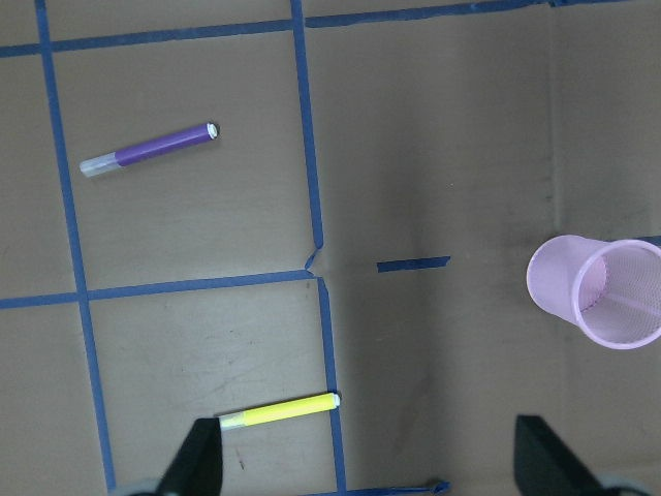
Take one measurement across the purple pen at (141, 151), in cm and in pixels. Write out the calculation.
Actual size ≈ 14.0 cm
Edge pixels: (81, 170), (217, 128)
Apparent size = sqrt((217 - 81)^2 + (170 - 128)^2) = 142 px
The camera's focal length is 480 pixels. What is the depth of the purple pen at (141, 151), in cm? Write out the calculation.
Distance = focal length * actual size / apparent size = 480 * 14.0 / 142 = 47.3 cm
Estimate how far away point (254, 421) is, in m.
0.487
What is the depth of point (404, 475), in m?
0.504
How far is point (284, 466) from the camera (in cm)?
50.1
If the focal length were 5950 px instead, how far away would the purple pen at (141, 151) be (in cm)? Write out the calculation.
Distance = focal length * actual size / apparent size = 5950 * 14.0 / 142 = 586.6 cm
